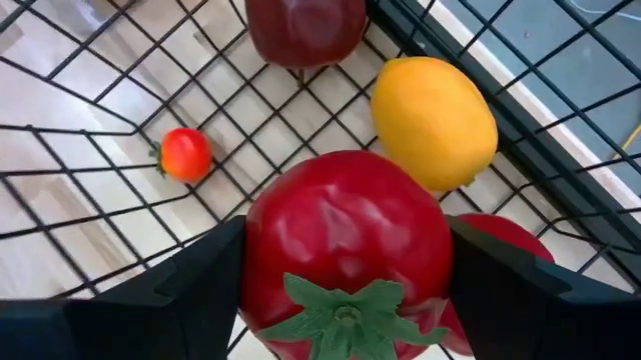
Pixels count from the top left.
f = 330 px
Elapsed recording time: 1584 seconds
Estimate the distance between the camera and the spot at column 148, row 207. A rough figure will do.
About 19 centimeters
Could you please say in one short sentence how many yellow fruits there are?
There is one yellow fruit.
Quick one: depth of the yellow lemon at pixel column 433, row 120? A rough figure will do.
About 16 centimeters
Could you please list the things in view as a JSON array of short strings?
["large red tomato", "small red tomato", "yellow lemon", "dark red apple-like fruit", "partly hidden red round object", "black wire basket", "black gripper fingers"]
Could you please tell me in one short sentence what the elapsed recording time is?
The elapsed recording time is 1584 seconds.
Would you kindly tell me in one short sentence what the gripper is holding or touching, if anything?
The gripper is holding a large red tomato with a green leafy top.
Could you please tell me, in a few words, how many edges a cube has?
Twelve edges
